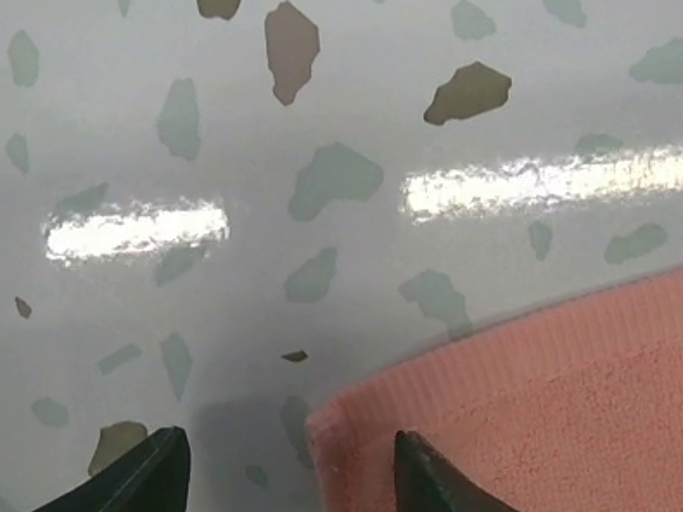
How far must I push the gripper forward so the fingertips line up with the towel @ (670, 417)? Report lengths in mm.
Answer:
8 mm
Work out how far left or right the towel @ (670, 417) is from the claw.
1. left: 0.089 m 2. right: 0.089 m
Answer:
2
